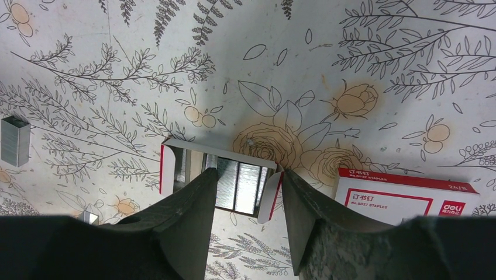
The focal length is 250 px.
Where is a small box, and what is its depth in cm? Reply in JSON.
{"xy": [391, 198], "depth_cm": 13.3}
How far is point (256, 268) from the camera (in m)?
0.195
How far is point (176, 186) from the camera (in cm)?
15.5
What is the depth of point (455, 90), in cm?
11.5
